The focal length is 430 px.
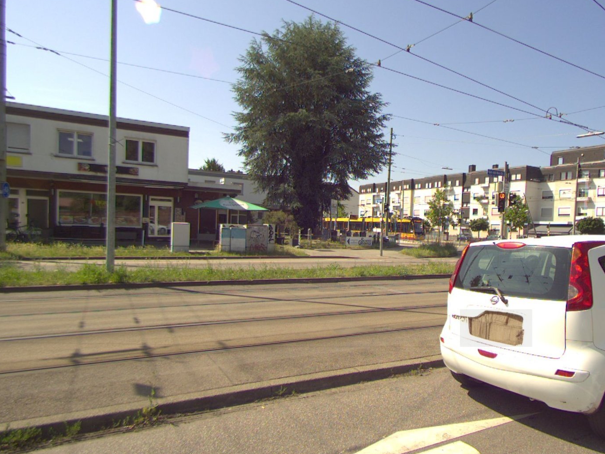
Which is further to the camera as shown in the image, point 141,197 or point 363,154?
point 363,154

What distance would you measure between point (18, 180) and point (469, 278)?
27874 millimetres

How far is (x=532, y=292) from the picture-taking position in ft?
10.6

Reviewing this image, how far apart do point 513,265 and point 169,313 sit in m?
5.36

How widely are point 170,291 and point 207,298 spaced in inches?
45.1

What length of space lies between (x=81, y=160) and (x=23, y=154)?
2.61 metres

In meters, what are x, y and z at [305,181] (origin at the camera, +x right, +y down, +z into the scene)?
(0.34, -3.75, 37.45)

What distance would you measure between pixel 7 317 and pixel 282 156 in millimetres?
32928

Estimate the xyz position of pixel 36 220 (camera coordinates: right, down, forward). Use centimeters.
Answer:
(-1542, -31, 2686)

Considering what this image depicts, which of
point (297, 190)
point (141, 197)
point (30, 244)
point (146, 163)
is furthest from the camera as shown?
point (297, 190)

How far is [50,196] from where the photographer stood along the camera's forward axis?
86.4ft

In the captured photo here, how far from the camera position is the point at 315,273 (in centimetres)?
1226

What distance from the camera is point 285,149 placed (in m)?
36.4

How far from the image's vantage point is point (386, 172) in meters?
44.9

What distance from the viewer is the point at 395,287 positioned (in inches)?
422

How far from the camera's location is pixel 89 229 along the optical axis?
26.6m

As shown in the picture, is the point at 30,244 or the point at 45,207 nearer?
the point at 30,244

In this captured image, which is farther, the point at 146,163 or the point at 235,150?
the point at 235,150

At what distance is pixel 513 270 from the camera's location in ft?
12.8

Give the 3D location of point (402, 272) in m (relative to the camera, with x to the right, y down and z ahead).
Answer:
(3.12, 1.35, 13.29)

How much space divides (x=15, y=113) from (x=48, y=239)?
644cm

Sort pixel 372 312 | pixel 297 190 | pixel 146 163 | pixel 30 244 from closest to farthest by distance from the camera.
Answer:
pixel 372 312
pixel 30 244
pixel 146 163
pixel 297 190

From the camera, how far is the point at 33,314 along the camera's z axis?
689cm
